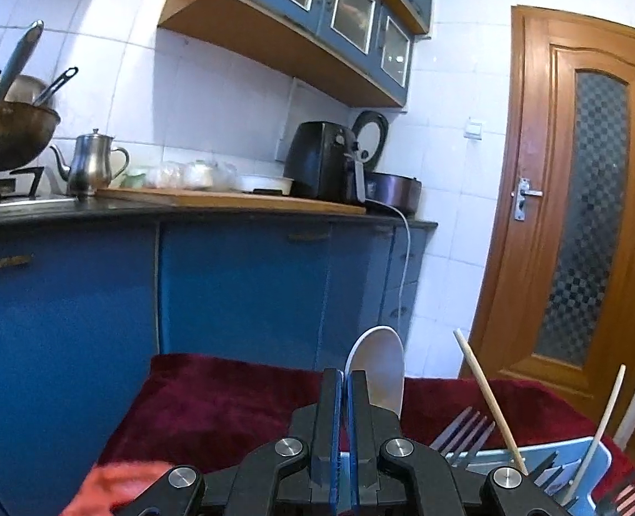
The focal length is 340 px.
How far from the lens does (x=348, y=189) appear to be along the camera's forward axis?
1.143 m

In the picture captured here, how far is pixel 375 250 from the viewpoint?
42.18 inches

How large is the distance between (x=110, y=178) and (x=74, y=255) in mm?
469

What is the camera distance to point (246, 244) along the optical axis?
62.6 cm

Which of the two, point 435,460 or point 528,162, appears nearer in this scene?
point 435,460

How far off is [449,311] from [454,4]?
5.078 feet

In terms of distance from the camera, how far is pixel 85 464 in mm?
384

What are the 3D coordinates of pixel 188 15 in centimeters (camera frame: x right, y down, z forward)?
(-37.4, -68.5, 73.6)

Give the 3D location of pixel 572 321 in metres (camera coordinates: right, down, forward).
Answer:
(1.050, 0.241, 1.114)

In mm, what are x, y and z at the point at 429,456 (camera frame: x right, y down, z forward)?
(26, 47, 68)

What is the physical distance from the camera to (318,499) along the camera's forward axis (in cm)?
6.1

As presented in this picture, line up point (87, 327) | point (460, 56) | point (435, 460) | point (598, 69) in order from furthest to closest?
point (460, 56) → point (598, 69) → point (87, 327) → point (435, 460)

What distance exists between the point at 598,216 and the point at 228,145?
4.740ft

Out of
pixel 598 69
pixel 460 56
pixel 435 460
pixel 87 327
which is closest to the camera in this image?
pixel 435 460

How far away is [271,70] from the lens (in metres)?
1.185

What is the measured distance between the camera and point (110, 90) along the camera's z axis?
0.737 m

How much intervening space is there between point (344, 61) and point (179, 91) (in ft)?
1.827

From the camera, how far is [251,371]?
41.5cm

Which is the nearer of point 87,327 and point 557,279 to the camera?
point 87,327

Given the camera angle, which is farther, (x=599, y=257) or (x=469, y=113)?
(x=469, y=113)

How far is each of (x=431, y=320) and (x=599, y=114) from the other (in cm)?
123.1

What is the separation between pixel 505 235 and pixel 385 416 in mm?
1399

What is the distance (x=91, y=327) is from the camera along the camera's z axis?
399 millimetres
